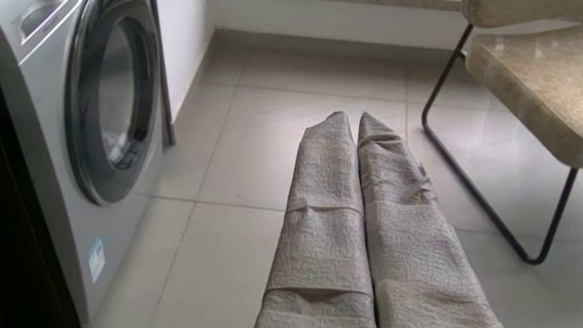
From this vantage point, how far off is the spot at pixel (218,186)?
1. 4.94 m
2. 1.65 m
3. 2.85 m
2.

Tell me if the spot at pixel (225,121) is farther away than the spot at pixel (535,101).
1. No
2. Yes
2.

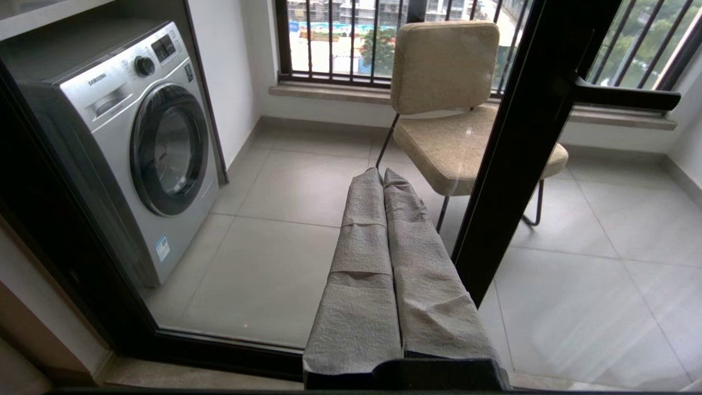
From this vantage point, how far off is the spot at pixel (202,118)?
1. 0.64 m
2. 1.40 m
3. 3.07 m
2.

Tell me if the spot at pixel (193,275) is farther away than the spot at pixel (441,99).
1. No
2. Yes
1.

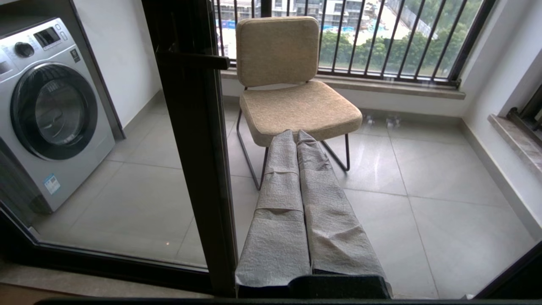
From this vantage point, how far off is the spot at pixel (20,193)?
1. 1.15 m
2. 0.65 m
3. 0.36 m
1.

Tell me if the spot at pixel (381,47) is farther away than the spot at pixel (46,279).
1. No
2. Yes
2.

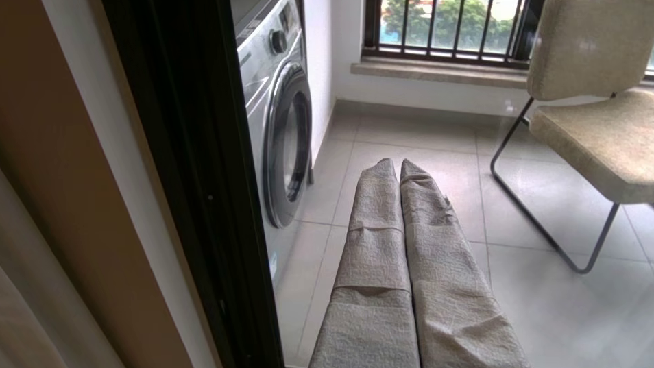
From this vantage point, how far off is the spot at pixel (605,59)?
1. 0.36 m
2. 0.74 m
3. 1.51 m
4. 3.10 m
3.

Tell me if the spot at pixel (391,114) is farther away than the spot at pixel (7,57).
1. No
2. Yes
2.

